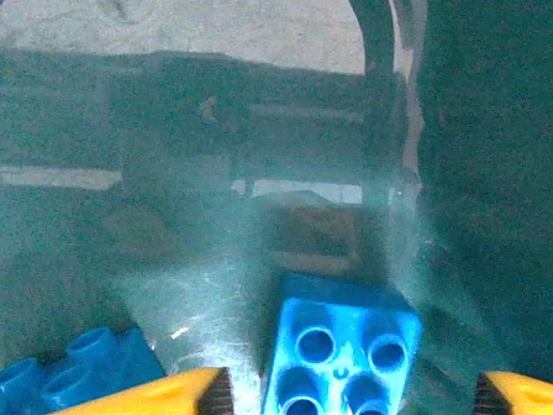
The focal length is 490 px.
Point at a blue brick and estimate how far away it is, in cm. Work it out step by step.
Pixel: (340, 348)
Endpoints: (273, 347), (409, 372)
Size in pixels = sqrt((409 - 273)^2 + (372 - 347)^2) = 138 px
True size ≈ 3.2 cm
Depth = focal length * true size / size in pixels = 490 * 3.2 / 138 = 11.4 cm
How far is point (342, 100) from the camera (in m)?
0.117
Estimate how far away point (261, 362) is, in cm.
12.6
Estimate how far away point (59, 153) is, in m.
0.102
